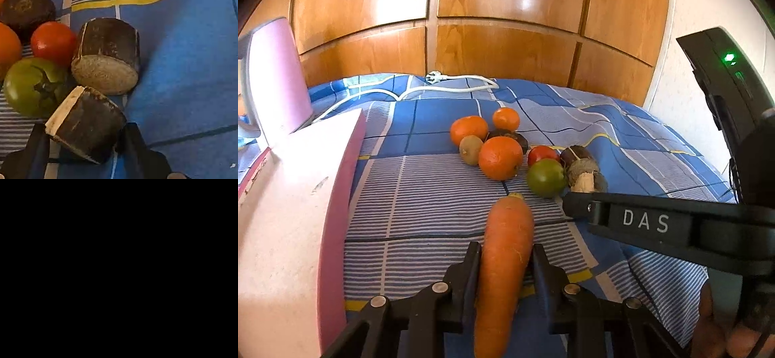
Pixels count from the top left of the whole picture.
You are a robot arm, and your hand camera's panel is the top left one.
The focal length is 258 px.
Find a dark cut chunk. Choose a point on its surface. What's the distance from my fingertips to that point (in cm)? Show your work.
Where the fingertips would meet: at (86, 131), depth ~ 12.9 cm
Dark cut chunk: at (88, 130), depth ~ 10.6 cm
Ahead = object depth - fingertip depth = 10.6 - 12.9 = -2.3 cm
Right of the fingertips ~ 0.1 cm
Down from the fingertips ~ -0.7 cm
Distance = sqrt(ahead**2 + right**2 + down**2) = sqrt((-2.3)**2 + 0.1**2 + (-0.7)**2) = 2.4 cm
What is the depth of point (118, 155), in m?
0.120
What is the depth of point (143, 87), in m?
0.139
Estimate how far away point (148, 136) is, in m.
0.122
